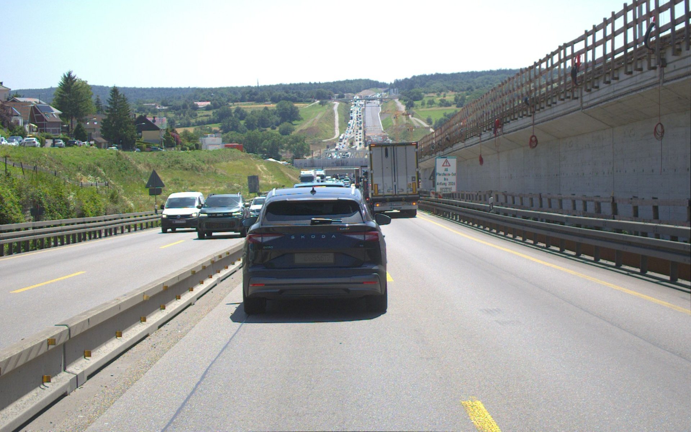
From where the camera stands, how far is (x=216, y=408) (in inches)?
352

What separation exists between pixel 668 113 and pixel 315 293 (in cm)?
2137

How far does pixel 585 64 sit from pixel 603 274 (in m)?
18.7

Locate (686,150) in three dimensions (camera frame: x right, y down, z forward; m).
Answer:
(8.93, -1.59, 32.04)

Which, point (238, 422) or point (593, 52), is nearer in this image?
point (238, 422)

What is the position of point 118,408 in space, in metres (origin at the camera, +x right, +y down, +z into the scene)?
(-1.62, 1.42, 8.91)

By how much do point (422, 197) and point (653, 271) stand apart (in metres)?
43.0

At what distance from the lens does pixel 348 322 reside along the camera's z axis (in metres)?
14.7

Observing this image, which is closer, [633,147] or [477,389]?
[477,389]

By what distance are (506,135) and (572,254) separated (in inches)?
1351

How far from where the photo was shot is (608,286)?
19.6 meters

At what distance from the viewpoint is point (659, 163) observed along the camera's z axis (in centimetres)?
3498

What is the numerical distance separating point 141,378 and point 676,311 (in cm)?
797

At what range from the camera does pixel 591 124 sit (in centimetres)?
4271

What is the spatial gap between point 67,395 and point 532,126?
149 ft

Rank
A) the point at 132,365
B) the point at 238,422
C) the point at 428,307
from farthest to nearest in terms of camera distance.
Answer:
the point at 428,307 → the point at 132,365 → the point at 238,422

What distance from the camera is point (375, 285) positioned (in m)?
14.4

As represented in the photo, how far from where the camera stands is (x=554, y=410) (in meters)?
8.68

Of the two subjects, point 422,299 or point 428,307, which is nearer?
point 428,307

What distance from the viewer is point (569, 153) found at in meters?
49.7

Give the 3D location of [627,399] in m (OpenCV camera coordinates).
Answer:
(2.11, 1.38, 9.15)

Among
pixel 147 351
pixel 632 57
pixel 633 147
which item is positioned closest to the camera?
pixel 147 351

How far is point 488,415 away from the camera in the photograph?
8.50 metres
